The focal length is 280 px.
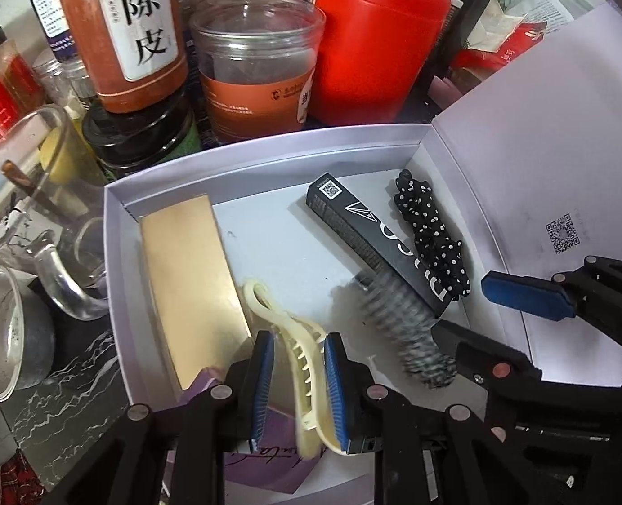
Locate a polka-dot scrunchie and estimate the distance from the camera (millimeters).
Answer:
(432,238), 177 millimeters

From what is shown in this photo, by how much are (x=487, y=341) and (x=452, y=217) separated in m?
0.11

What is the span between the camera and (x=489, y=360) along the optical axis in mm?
88

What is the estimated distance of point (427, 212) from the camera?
0.18 metres

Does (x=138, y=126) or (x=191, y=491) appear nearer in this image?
(x=191, y=491)

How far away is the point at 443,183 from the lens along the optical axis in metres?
0.18

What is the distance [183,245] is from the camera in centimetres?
13.5

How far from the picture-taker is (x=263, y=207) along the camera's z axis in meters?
0.19

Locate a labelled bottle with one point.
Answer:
(130, 32)

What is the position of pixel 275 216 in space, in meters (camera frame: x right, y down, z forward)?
(-0.025, -0.025, 0.190)

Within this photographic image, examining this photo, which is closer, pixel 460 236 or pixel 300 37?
pixel 300 37

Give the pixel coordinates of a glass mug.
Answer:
(36, 207)

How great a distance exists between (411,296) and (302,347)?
85mm

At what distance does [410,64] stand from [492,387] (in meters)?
0.21

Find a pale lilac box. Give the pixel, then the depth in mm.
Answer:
(261, 153), 156 mm

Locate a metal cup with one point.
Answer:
(0, 337)

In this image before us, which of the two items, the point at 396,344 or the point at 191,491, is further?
the point at 396,344

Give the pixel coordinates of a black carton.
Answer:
(369, 234)

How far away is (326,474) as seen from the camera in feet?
0.45

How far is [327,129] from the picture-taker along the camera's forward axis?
154mm

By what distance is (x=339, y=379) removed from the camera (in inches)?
3.32

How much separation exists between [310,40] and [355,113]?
8.8 centimetres

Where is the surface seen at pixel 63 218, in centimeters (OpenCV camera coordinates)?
(-11.1, -1.8, 8.7)
